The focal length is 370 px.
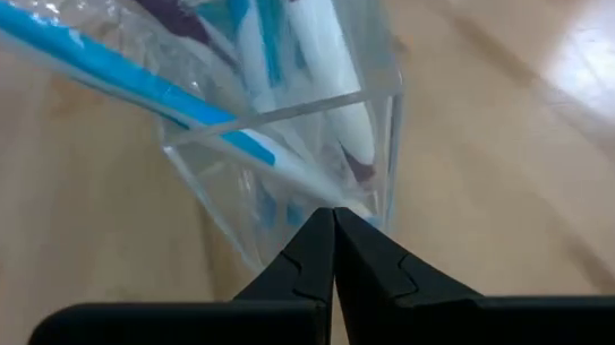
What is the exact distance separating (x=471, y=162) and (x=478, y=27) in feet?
0.339

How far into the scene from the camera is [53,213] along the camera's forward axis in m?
0.177

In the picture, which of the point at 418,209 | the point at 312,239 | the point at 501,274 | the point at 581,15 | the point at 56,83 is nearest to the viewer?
the point at 312,239

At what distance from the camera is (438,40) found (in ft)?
0.704

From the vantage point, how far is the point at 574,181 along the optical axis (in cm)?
14.8

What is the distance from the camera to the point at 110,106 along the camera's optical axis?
22.2cm

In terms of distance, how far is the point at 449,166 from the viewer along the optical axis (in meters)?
0.161

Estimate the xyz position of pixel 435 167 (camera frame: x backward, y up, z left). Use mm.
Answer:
(-162, 2, -56)

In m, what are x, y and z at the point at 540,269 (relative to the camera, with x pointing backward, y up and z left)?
(-0.130, -0.034, -0.082)

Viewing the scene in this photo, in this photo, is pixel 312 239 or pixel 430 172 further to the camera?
pixel 430 172

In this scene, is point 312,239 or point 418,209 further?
point 418,209

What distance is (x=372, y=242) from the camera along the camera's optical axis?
81 millimetres

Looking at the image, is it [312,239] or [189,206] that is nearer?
[312,239]

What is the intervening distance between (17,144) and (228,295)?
17.1cm

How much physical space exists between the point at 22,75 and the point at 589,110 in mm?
351

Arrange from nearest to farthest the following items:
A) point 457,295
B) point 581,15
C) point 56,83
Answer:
point 457,295 → point 581,15 → point 56,83

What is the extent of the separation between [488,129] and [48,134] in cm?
24.2

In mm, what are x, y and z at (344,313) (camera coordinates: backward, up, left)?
(-90, -34, -9)

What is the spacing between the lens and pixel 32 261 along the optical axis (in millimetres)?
161

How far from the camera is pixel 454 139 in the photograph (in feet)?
0.556

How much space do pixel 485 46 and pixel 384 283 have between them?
0.189 m

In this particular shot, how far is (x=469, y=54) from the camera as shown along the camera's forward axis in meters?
0.203
